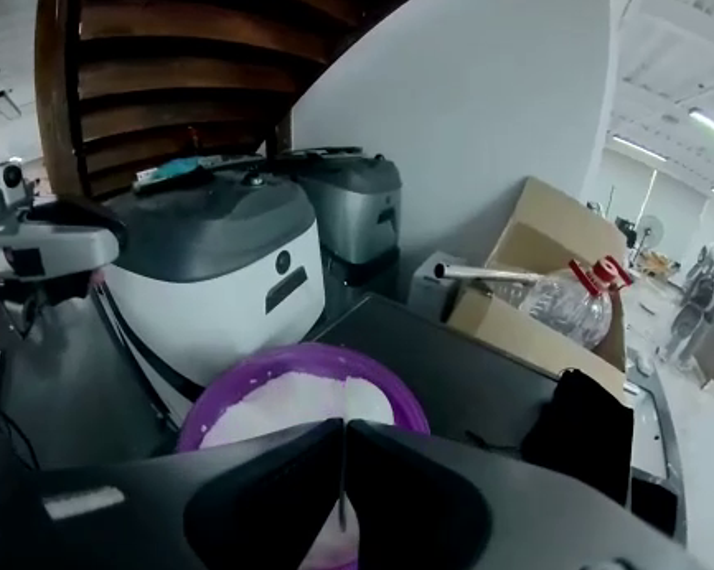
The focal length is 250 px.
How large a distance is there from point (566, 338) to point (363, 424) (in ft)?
2.19

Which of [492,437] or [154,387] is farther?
[154,387]

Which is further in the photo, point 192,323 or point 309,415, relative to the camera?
point 192,323

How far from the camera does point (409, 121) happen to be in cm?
112.6

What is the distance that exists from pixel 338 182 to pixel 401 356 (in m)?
0.70

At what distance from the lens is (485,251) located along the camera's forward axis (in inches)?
48.65

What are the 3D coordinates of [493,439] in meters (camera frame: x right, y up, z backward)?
(0.189, -0.209, -0.284)

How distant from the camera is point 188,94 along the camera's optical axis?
0.95 meters

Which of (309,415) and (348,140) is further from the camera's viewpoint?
(348,140)

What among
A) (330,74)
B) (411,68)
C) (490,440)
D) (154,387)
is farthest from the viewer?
(330,74)

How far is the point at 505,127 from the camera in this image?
92.5 centimetres

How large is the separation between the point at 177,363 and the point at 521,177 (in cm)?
141.8

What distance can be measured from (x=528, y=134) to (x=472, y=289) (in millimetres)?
840

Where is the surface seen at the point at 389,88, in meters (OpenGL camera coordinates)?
(0.170, 0.998, -1.086)

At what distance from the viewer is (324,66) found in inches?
45.51

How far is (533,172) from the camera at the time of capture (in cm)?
95.2

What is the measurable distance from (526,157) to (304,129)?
1.30 metres

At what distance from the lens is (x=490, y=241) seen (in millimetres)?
1200

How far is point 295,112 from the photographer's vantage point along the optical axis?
4.754ft

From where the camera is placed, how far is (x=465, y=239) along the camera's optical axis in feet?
4.15

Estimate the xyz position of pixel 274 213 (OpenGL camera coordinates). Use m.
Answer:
(-0.166, 0.146, -0.484)

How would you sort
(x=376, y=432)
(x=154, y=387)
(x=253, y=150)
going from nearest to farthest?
1. (x=376, y=432)
2. (x=154, y=387)
3. (x=253, y=150)

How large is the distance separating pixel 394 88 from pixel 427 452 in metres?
1.46
